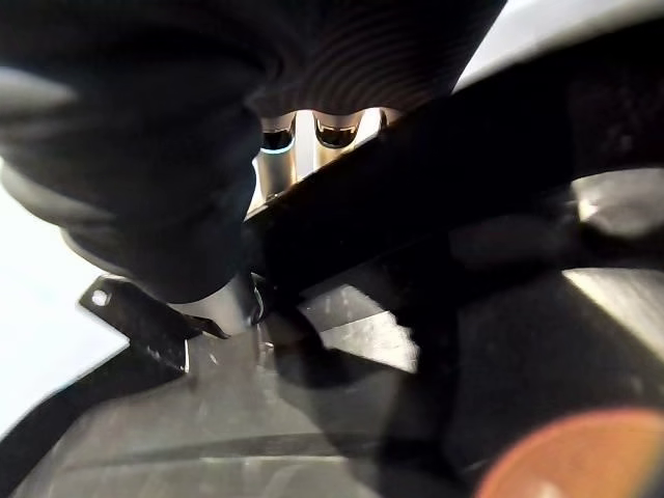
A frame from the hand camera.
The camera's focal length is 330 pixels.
The photo places the surface at column 655, row 410 at a depth of 7.4cm.
Out of the surface at column 602, row 297 and the surface at column 202, row 183, closest to the camera is the surface at column 202, row 183.
The surface at column 107, row 246 lies at roughly 5.3cm from the camera.
Between the surface at column 325, row 55 and the surface at column 651, row 264, the object deeper in the scene is the surface at column 651, row 264.
Seen from the camera, the surface at column 629, row 199 lies at a depth of 11.7cm.
distance from the surface at column 651, row 264 to the surface at column 107, row 246 is roughly 14.8cm
